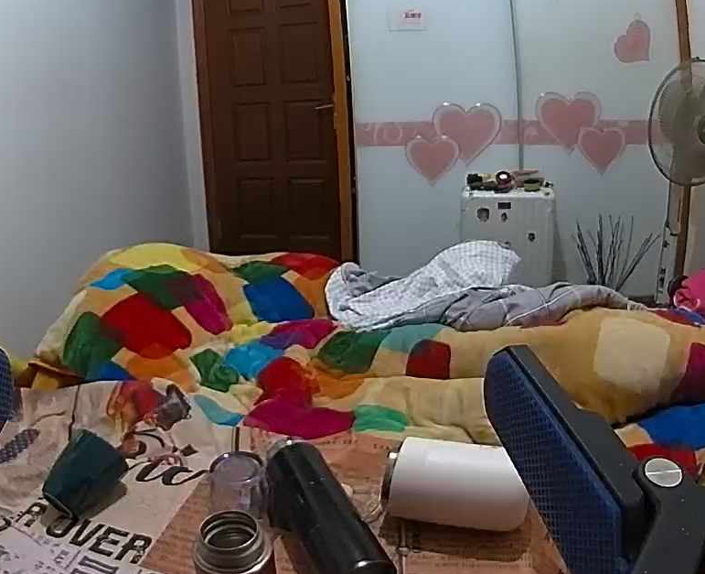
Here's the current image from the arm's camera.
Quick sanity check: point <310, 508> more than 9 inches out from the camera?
yes

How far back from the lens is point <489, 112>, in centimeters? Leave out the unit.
223.9

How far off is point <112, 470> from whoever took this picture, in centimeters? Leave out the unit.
56.5

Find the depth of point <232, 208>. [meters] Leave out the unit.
3.211

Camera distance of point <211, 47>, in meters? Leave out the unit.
2.924

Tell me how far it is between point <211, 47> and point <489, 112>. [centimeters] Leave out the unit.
166.1

